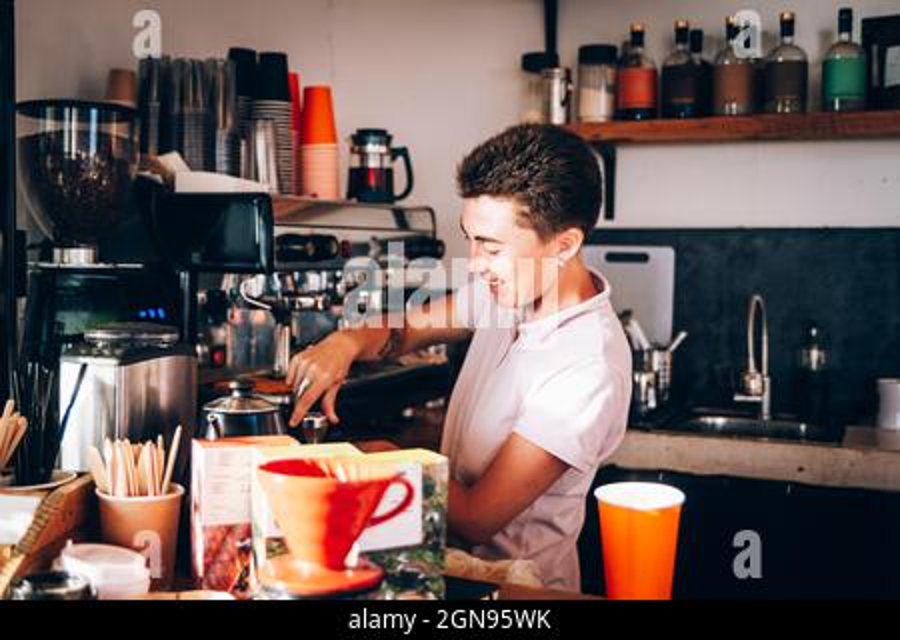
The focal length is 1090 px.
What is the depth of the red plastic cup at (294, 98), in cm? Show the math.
Opposite edges: (294, 71), (297, 133)
Actual size ≈ 18.2 cm
Size in the image = √((297 − 294)² + (133 − 71)²) = 62 px
Depth = focal length × actual size / size in the image = 1090 × 18.2 / 62 = 320.0 cm
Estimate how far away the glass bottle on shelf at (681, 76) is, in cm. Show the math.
Opposite edges: (679, 20), (679, 119)
Actual size ≈ 32.1 cm
Size in the image = 119 − 20 = 99 px
Depth = focal length × actual size / size in the image = 1090 × 32.1 / 99 = 353.4 cm
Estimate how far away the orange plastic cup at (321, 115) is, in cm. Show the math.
Opposite edges: (317, 85), (319, 144)
Actual size ≈ 17.5 cm
Size in the image = √((319 − 317)² + (144 − 85)²) = 59 px
Depth = focal length × actual size / size in the image = 1090 × 17.5 / 59 = 323.3 cm
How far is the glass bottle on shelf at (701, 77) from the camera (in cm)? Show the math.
Opposite edges: (697, 27), (706, 115)
Actual size ≈ 29.1 cm
Size in the image = √((706 − 697)² + (115 − 27)²) = 88 px
Depth = focal length × actual size / size in the image = 1090 × 29.1 / 88 = 360.4 cm
